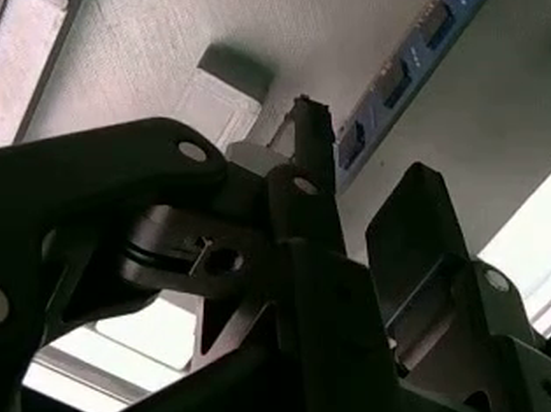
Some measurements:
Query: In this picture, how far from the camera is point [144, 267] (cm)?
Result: ~11.4 cm.
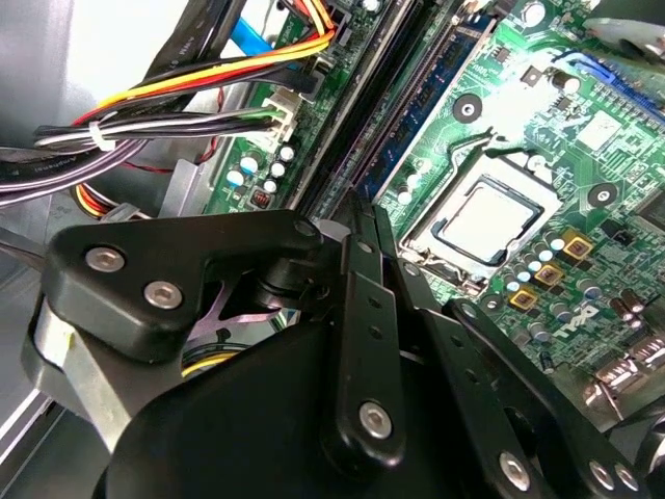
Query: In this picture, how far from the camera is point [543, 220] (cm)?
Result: ~18.7 cm.
